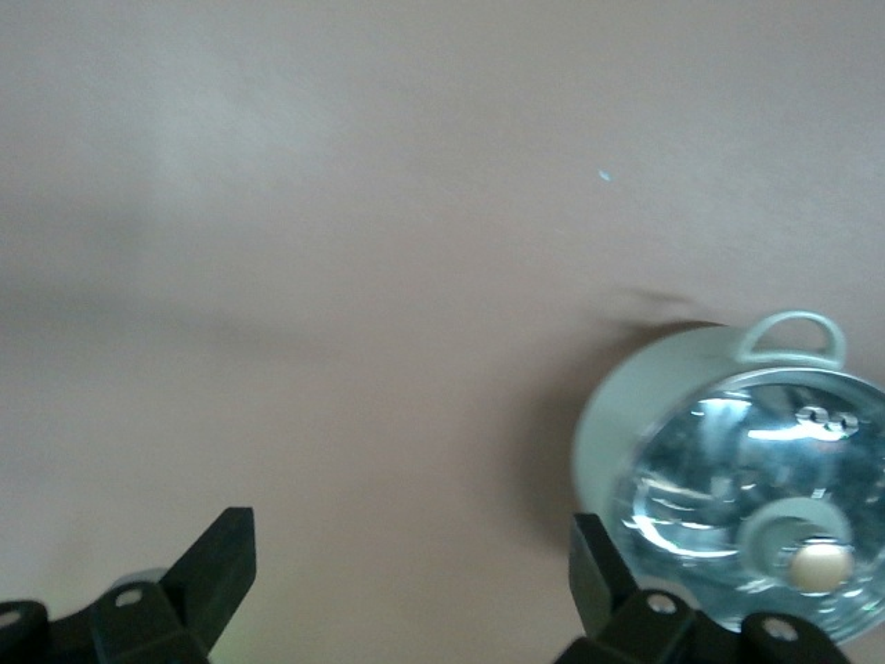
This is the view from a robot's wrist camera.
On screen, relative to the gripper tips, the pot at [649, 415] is higher.
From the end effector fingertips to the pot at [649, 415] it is 27.4 cm.
